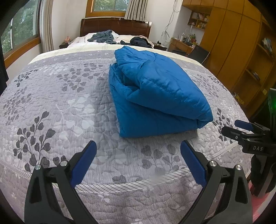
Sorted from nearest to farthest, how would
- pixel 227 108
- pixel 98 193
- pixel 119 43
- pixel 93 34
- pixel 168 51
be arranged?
pixel 98 193 < pixel 227 108 < pixel 119 43 < pixel 93 34 < pixel 168 51

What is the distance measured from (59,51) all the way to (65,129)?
68.7 centimetres

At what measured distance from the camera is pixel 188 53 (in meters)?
1.87

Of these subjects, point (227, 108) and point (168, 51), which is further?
point (168, 51)

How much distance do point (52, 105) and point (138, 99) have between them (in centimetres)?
25.0

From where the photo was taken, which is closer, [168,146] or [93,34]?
[168,146]

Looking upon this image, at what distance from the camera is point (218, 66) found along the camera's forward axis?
1.25 m

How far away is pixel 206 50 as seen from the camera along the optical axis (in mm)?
1348

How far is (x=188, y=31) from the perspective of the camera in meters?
2.16

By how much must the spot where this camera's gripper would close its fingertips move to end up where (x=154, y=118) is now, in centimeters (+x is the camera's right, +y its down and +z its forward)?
(3.1, -2.7, 7.1)

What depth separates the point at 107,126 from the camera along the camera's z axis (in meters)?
0.22

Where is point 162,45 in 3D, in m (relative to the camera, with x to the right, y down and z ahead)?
(0.631, -1.820, 2.354)

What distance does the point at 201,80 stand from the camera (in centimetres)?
50.5

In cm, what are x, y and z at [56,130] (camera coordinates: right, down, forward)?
(-18.8, 3.8, 18.7)

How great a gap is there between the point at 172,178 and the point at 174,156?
0.05m

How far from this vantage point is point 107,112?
24.8 centimetres

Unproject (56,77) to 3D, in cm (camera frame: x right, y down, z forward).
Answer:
(-32.1, -14.3, 30.4)

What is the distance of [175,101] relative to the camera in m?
0.16

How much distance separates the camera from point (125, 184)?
0.16 m

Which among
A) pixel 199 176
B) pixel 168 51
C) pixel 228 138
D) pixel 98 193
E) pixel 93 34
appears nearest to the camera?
pixel 199 176

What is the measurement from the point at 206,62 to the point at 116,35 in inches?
77.29

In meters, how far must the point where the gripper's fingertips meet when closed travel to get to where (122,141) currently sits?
0.09

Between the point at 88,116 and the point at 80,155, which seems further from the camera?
the point at 88,116

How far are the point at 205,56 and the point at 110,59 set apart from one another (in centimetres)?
177.9

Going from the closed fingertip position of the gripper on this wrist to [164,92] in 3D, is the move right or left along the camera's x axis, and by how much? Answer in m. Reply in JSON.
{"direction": "right", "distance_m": 0.038}

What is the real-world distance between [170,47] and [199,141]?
3.05 meters

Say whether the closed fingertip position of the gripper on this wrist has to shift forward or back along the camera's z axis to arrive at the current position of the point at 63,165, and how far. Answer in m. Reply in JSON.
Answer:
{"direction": "back", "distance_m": 0.067}
